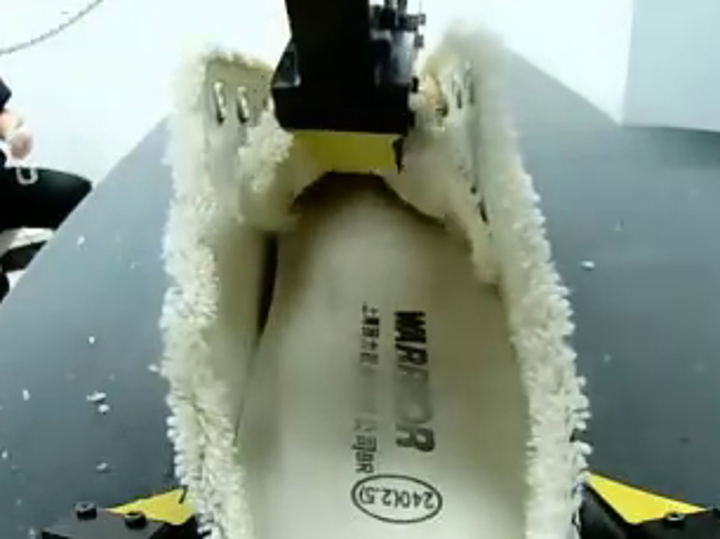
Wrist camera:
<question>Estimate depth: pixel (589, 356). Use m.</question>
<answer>Roughly 0.153m from the viewpoint.</answer>
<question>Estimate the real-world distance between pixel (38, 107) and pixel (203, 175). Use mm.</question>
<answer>Approximately 1708mm.</answer>
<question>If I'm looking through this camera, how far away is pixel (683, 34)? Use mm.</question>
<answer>Approximately 299mm.</answer>
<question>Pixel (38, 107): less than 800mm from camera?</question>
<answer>No</answer>
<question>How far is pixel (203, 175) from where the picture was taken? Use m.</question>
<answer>Around 0.100m.</answer>
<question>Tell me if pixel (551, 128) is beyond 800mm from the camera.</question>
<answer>No</answer>
